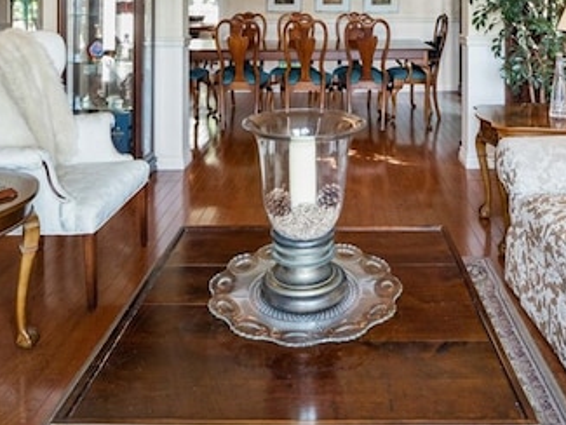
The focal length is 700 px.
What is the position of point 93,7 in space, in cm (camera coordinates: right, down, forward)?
(-135, -147, 508)

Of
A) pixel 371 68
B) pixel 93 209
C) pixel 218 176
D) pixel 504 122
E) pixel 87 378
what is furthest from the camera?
pixel 371 68

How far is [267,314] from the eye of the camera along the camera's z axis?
5.44 feet

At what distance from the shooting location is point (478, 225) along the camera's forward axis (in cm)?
386

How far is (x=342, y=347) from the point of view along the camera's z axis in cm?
153

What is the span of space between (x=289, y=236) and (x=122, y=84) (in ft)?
12.5

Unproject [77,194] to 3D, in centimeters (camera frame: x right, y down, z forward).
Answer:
(-78, -7, 276)

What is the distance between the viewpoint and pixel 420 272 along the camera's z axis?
1.94 meters

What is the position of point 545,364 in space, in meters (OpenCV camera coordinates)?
(0.89, 0.52, 2.36)

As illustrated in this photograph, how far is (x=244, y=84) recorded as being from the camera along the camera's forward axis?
263 inches

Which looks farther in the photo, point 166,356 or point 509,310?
point 509,310

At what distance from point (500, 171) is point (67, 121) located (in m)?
1.92

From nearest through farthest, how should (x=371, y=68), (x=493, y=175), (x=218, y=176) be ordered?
(x=493, y=175) < (x=218, y=176) < (x=371, y=68)

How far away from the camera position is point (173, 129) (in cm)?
538

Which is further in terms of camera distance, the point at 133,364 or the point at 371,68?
the point at 371,68

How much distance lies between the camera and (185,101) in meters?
5.41

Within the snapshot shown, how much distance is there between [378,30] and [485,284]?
735 cm

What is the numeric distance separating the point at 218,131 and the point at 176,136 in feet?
5.39

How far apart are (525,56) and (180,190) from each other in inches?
97.6

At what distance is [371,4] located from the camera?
31.8 feet

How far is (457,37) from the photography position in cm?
1005

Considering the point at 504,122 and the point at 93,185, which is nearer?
the point at 93,185

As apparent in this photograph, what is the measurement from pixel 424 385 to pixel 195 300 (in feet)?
2.16
